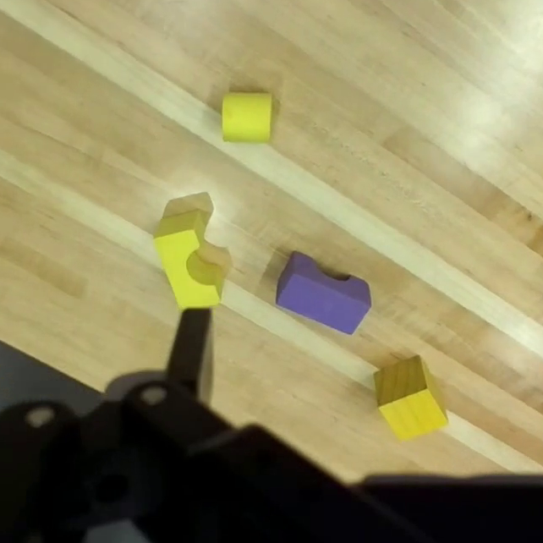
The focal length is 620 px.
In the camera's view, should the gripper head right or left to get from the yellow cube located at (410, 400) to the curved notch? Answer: left
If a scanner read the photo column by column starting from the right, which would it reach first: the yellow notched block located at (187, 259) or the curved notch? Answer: the curved notch
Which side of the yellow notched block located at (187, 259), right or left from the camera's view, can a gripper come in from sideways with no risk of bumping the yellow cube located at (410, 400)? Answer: left
